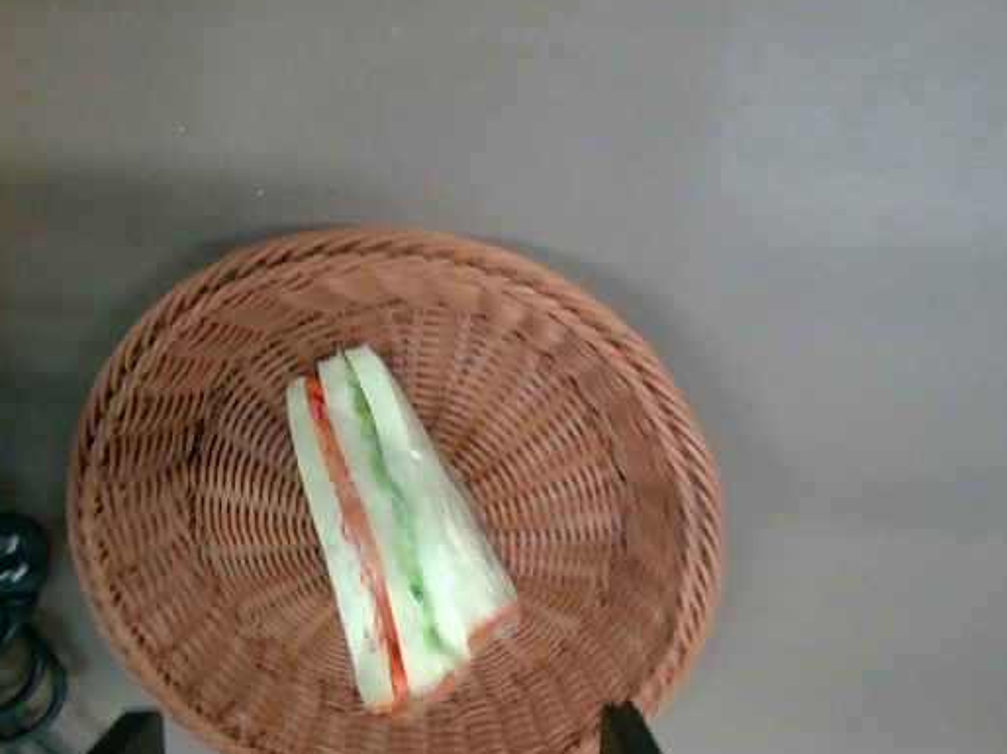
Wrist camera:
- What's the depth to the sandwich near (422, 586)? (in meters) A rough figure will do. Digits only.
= 0.32
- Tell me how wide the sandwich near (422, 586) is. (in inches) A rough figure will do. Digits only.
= 3
